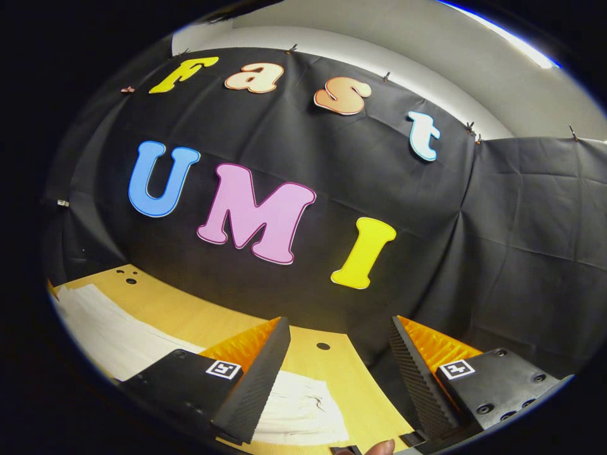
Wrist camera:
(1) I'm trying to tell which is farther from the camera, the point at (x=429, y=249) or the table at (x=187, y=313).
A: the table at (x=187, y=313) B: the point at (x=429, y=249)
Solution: B
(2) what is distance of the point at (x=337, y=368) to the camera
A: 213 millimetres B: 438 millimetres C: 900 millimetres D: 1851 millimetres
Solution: B
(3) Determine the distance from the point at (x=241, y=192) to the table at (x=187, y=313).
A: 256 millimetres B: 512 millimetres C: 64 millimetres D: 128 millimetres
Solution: B
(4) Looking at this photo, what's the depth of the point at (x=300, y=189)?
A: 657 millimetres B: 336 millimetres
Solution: A
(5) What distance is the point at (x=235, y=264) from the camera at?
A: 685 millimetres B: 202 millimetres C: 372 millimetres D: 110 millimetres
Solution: A
